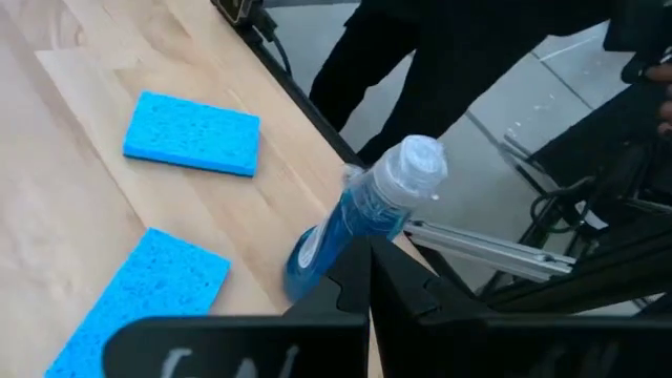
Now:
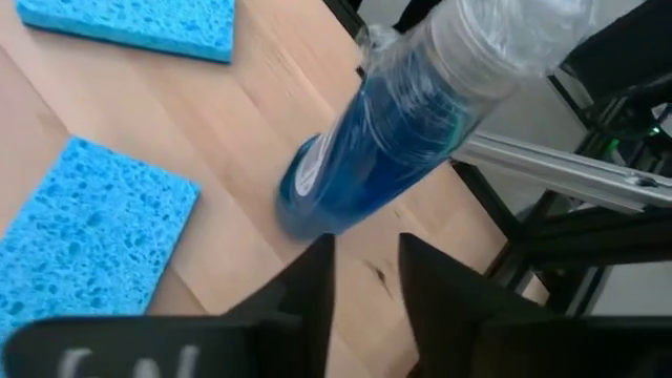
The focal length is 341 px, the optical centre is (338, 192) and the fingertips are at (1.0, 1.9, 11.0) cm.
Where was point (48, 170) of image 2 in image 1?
[132, 250]
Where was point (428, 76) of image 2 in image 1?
[374, 195]
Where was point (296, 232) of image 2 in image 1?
[297, 294]
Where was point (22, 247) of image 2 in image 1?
[114, 302]
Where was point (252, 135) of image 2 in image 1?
[267, 228]
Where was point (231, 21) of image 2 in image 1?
[256, 149]
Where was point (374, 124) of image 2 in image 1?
[347, 220]
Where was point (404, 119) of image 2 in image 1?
[363, 217]
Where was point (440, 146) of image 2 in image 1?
[385, 232]
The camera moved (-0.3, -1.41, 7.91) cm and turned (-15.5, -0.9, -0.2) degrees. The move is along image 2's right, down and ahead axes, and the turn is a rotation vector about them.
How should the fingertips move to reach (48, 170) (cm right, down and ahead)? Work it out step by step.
In image 1: (132, 250)
Lens distortion: small
With the camera's turn undone = (132, 250) rotated by (15.5, 0.9, 0.2) degrees = (141, 156)
Parallax in x = 141 - 48 = 93 px
Pixels from centre = 141 - 338 = -197 px
Depth = (focal length * move right - pixels from centre * move ahead) / parallax = (341 * (-0.3) - (-197) * 7.91) / 93 = (-102.3 - (-1558.27)) / 93 = 1455.97 / 93 = 15.7 cm
Right of the camera = (x - centre x) * depth / focal length = (48 - 338) * 15.7 / 341 = -13.4 cm
Down from the camera = (y - centre y) * depth / focal length = (170 - 192) * 15.7 / 341 = -1.0 cm
From the fingertips = (right, down, depth) - fingertips = (-13.4, -1.0, 15.7) - (1.0, 1.9, 11.0) = (-14.4, -2.9, 4.7) cm
Between the fingers? no
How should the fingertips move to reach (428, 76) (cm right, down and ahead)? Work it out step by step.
In image 1: (374, 195)
Lens distortion: small
With the camera's turn undone = (374, 195) rotated by (15.5, 0.9, 0.2) degrees = (381, 101)
Parallax in x = 381 - 428 = -47 px
Pixels from centre = 381 - 338 = 43 px
Depth = (focal length * move right - pixels from centre * move ahead) / parallax = (341 * (-0.3) - 43 * 7.91) / (-47) = (-102.3 - 340.13) / (-47) = -442.43 / (-47) = 9.4 cm
Right of the camera = (x - centre x) * depth / focal length = (428 - 338) * 9.4 / 341 = 2.5 cm
Down from the camera = (y - centre y) * depth / focal length = (76 - 192) * 9.4 / 341 = -3.2 cm
From the fingertips = (right, down, depth) - fingertips = (2.5, -3.2, 9.4) - (1.0, 1.9, 11.0) = (1.5, -5.1, -1.6) cm
Between the fingers? no
